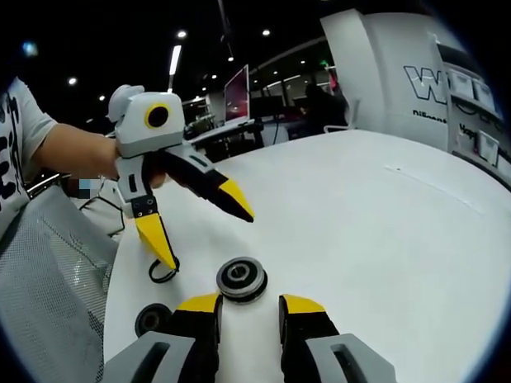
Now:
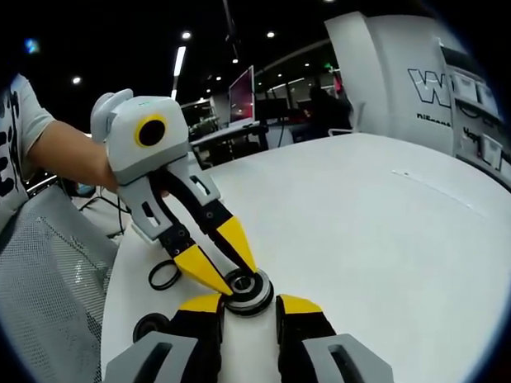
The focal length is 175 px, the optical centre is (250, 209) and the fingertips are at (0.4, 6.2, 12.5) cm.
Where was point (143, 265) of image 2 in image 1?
[143, 259]
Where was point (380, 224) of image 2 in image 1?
[374, 218]
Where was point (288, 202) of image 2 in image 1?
[283, 198]
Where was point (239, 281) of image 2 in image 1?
[235, 269]
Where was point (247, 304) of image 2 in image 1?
[242, 291]
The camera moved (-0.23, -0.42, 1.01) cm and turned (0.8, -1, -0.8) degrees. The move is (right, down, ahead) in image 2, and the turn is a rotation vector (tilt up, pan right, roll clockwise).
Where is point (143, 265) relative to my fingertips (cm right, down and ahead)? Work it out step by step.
In image 1: (143, 259)
Lens distortion: too large to triangulate
Depth ≈ 19.7 cm
Right of the camera ≈ -14.5 cm
Down from the camera ≈ 7.6 cm
Offset = (right, down, depth) - fingertips = (-14.5, 7.6, 19.7) - (0.4, 6.2, 12.5) = (-14.9, 1.4, 7.2) cm
Between the fingers? no
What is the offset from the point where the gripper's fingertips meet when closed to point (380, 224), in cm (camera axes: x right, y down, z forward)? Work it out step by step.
In image 1: (374, 218)
Lens distortion: too large to triangulate
Depth ≈ 17.4 cm
Right of the camera ≈ 16.4 cm
Down from the camera ≈ 1.8 cm
Offset = (right, down, depth) - fingertips = (16.4, 1.8, 17.4) - (0.4, 6.2, 12.5) = (16.0, -4.4, 4.9) cm
Between the fingers? no
